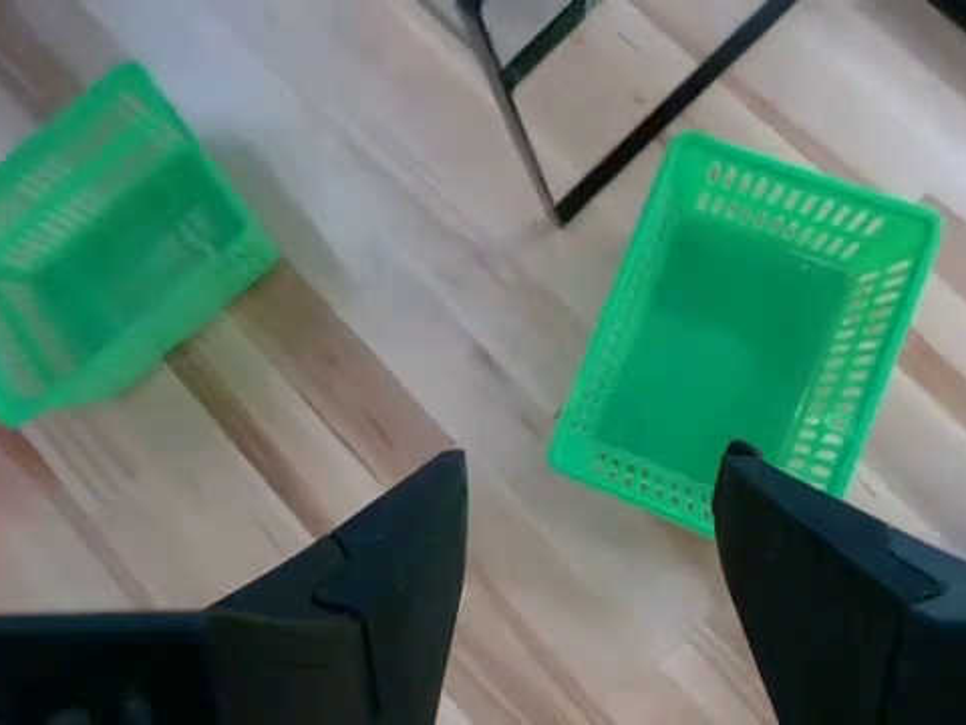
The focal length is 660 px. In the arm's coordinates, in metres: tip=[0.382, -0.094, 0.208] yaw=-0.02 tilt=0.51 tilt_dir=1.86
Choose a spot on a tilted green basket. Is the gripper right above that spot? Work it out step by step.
Tilted green basket: pixel (743, 333)
Going straight down, the gripper lands at: (631, 457)
Offset right in the image ≈ 0.055 m
Offset up in the image ≈ 0.060 m
Image right, in the arm's axes = (cos(yaw), sin(yaw)) = (cos(-0.02), sin(-0.02)) = (1.000, -0.020)
Image up, in the arm's axes = (-sin(yaw), cos(yaw)) = (0.020, 1.000)
Move = offset right × image right + offset up × image up = 0.055 × (1.000, -0.020) + 0.060 × (0.020, 1.000) = (0.056, 0.059) m
Target = tip + move = (0.382, -0.094) + (0.056, 0.059) = (0.438, -0.035) m
Distance to move = √(0.056² + 0.059²) = 0.081 m
Lined up (within 0.02 m)? 0.081 ≥ 0.02, so no
